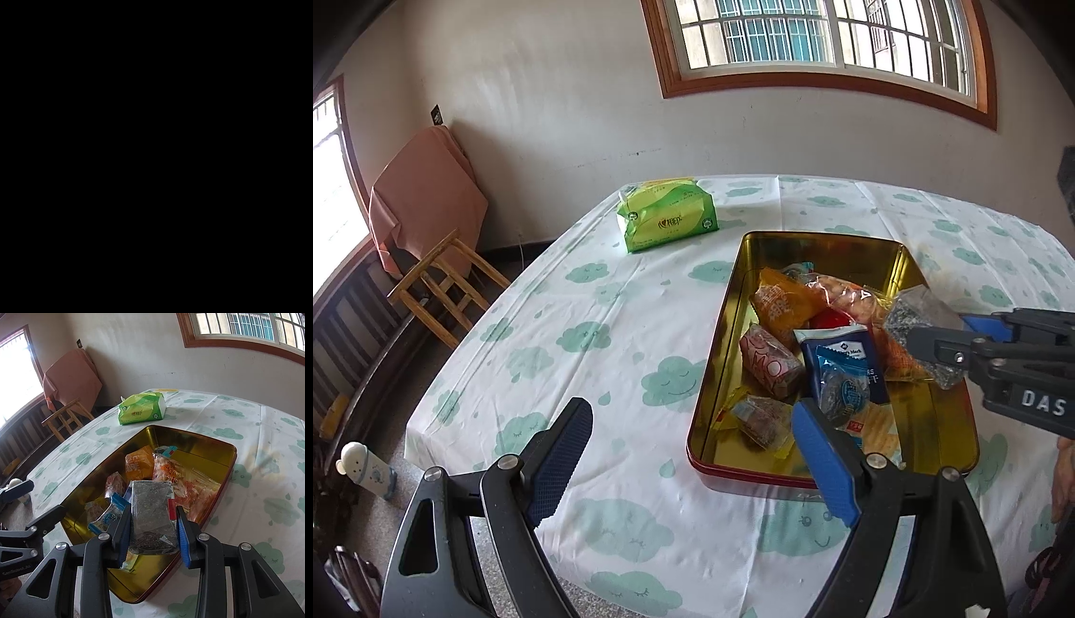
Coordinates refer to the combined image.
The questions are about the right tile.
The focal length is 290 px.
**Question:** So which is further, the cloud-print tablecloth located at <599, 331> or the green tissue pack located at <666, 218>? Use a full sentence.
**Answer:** Looking at the cloud-print tablecloth located at <599, 331> and the green tissue pack located at <666, 218>, the one further back is the green tissue pack.

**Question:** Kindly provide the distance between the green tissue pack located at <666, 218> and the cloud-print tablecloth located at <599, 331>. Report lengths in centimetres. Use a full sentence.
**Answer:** The direct distance between the green tissue pack located at <666, 218> and the cloud-print tablecloth located at <599, 331> works out to 18.5cm.

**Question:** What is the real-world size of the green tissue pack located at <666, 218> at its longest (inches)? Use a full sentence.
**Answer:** The estimated length of the green tissue pack located at <666, 218> is 5.4in.

